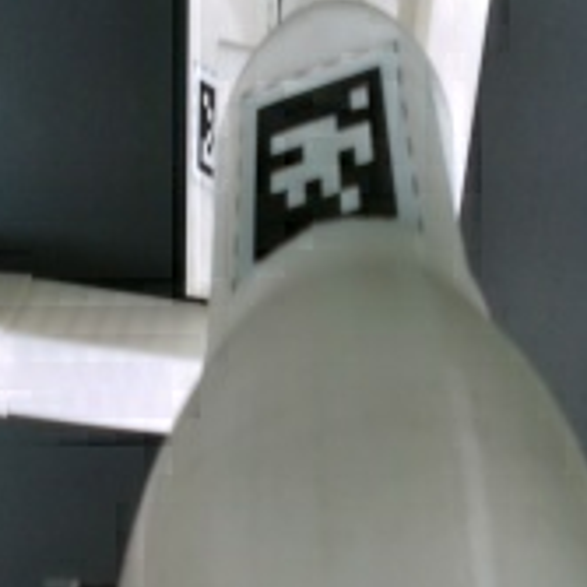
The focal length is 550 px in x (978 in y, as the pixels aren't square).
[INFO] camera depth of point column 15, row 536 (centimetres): 27.9
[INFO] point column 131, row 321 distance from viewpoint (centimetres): 23.4
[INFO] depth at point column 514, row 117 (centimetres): 23.8
